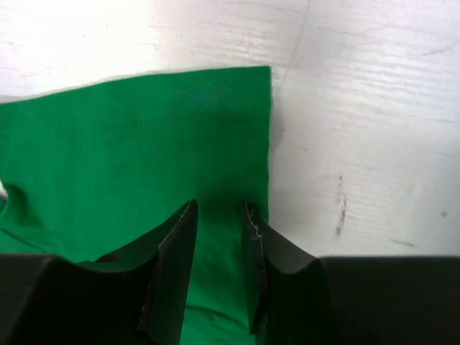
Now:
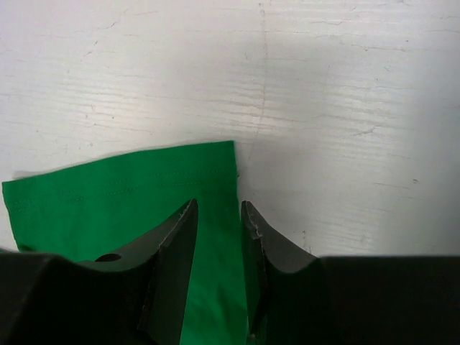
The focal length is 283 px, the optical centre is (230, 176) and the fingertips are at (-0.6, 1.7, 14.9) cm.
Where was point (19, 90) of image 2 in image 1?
out of view
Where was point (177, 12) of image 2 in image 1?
out of view
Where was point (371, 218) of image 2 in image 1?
[426, 163]
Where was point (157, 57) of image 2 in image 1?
out of view
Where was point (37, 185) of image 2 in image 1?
[20, 113]
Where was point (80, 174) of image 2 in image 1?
[72, 101]
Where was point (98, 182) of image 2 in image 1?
[94, 112]
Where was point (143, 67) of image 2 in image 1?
out of view
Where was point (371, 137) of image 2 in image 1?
[447, 58]
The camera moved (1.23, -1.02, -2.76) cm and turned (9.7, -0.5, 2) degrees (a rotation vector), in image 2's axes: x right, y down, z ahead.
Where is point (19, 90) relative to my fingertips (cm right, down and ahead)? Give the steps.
In image 1: out of view, so can't triangulate
Estimated depth ≈ 18.1 cm
Right of the camera ≈ -13.7 cm
Down from the camera ≈ -5.6 cm
Offset = (right, down, depth) − fingertips = (-13.7, -5.6, 18.1) − (-0.6, 1.7, 14.9) = (-13.1, -7.3, 3.2) cm
If I closed now, would that point be between the fingertips? no
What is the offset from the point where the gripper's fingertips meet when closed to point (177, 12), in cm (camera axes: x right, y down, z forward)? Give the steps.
In image 1: out of view, so can't triangulate
Estimated depth ≈ 14.8 cm
Right of the camera = (x − centre x) × depth ÷ focal length = (177 − 230) × 14.8 ÷ 283 = -2.8 cm
Down from the camera = (y − centre y) × depth ÷ focal length = (12 − 176) × 14.8 ÷ 283 = -8.6 cm
Offset = (right, down, depth) − fingertips = (-2.8, -8.6, 14.8) − (-0.6, 1.7, 14.9) = (-2.2, -10.3, -0.1) cm
If I closed now, would that point be between the fingertips? no
